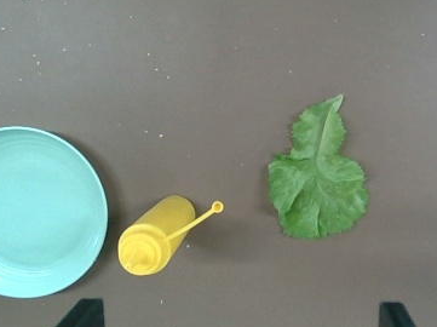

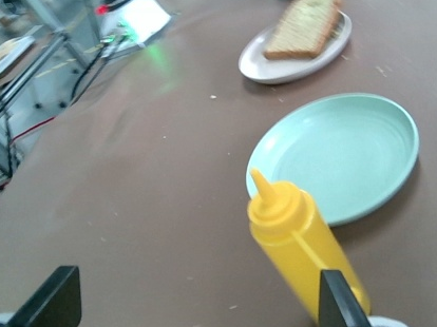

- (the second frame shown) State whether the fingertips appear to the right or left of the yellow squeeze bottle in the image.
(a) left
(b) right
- a
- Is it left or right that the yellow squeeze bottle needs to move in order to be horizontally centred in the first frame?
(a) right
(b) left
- a
